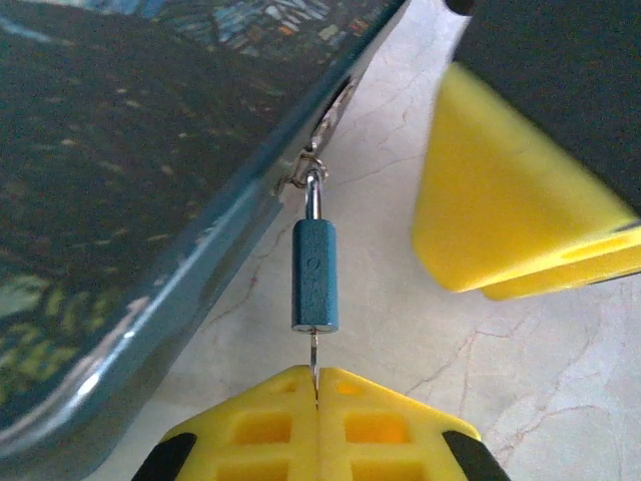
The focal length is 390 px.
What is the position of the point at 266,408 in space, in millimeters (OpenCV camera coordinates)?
(-9, 31, 72)

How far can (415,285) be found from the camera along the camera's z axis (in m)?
0.155

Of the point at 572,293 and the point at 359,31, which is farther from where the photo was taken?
the point at 572,293

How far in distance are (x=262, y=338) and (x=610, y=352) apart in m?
0.159

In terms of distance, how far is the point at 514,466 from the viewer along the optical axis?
0.420ft

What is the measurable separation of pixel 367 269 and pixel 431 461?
0.315 feet

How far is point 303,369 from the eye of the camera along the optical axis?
0.088 meters

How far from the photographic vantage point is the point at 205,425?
0.066 meters

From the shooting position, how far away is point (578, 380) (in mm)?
159

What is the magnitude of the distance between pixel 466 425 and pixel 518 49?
5.9cm

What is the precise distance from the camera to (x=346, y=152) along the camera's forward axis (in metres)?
0.183

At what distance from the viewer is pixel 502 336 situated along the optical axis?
15.7 cm

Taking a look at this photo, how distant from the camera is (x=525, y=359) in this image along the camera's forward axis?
155 millimetres

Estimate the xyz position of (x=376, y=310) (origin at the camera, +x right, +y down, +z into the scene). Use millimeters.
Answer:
(22, 25, 142)

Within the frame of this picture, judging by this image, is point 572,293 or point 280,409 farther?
point 572,293

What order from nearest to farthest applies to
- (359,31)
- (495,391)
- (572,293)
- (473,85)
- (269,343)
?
(473,85), (359,31), (269,343), (495,391), (572,293)
